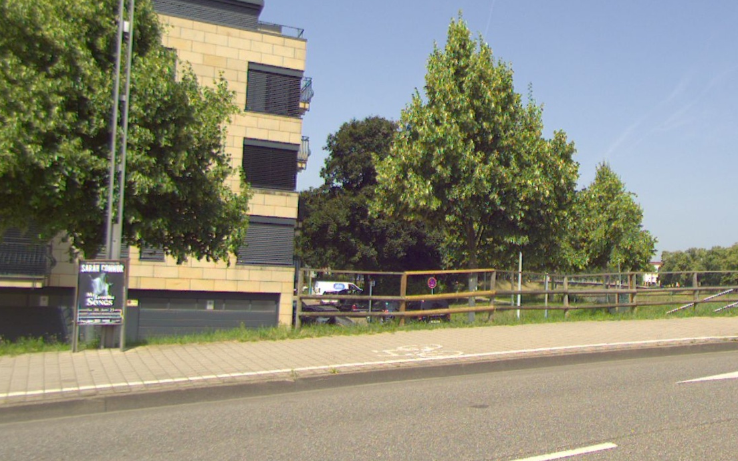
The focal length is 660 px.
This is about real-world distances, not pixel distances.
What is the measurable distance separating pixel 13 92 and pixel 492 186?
29.6 feet

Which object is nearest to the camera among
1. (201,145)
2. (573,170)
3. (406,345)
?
(406,345)

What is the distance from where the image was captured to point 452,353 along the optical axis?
9.09m

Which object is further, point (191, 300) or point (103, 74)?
point (191, 300)

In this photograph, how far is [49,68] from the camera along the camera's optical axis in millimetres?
12273

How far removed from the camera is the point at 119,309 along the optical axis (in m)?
9.73

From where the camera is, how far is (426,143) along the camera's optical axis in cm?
1404

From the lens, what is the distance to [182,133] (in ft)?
39.9

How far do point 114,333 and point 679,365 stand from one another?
8.05 meters

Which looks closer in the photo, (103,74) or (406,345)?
(406,345)

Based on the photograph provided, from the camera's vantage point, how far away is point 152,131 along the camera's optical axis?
39.5 feet

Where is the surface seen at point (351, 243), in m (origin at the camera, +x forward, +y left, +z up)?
(45.47, 1.07, -0.85)

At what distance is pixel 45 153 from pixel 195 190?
2451 mm

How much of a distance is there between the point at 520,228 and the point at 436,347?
6.08 m

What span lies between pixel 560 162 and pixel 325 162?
35397 mm

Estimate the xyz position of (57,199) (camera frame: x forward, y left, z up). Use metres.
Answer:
(12.41, 5.49, 0.52)

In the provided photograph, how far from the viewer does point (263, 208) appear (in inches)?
965

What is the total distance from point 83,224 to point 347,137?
35.6 m

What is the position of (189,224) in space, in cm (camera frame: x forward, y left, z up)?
(1296, 337, 11)

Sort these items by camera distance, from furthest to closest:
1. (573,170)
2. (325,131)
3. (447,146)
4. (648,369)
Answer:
(325,131) → (573,170) → (447,146) → (648,369)

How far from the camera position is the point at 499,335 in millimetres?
10798

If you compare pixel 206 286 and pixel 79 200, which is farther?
pixel 206 286

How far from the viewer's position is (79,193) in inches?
494
